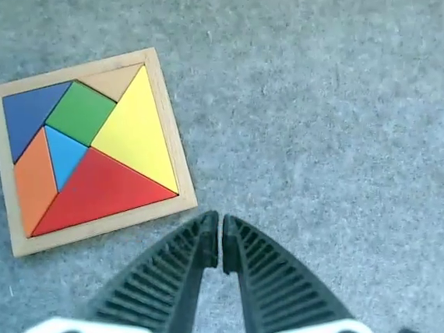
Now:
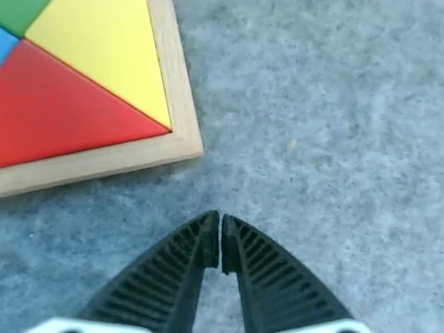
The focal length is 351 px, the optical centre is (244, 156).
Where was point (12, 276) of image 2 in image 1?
[91, 285]
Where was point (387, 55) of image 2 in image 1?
[302, 137]
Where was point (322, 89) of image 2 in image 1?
[265, 161]
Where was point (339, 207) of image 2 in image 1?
[278, 230]
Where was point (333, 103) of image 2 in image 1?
[271, 169]
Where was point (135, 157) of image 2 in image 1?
[158, 211]
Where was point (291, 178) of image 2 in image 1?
[249, 215]
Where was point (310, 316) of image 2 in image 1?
on the gripper
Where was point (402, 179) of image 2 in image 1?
[314, 211]
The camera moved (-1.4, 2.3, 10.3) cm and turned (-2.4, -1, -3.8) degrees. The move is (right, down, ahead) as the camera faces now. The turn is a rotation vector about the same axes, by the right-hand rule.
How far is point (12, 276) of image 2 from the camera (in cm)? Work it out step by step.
In image 1: (91, 285)
Lens distortion: small
With the camera's turn undone = (91, 285) rotated by (2.4, 1, 3.8) degrees = (93, 258)
Shift in x = 93 - 12 = 81 px
Pixels from centre = 93 - 244 = -151 px
Depth = (focal length * move right - pixels from centre * move ahead) / shift = (351 * (-1.4) - (-151) * 10.3) / 81 = (-491.4 - (-1555.3)) / 81 = 1063.9 / 81 = 13.1 cm
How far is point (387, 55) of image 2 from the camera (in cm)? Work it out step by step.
In image 1: (302, 137)
Lens distortion: small
With the camera's turn undone = (302, 137) rotated by (2.4, 1, 3.8) degrees = (310, 126)
Shift in x = 310 - 387 = -77 px
Pixels from centre = 310 - 244 = 66 px
Depth = (focal length * move right - pixels from centre * move ahead) / shift = (351 * (-1.4) - 66 * 10.3) / (-77) = (-491.4 - 679.8) / (-77) = -1171.2 / (-77) = 15.2 cm
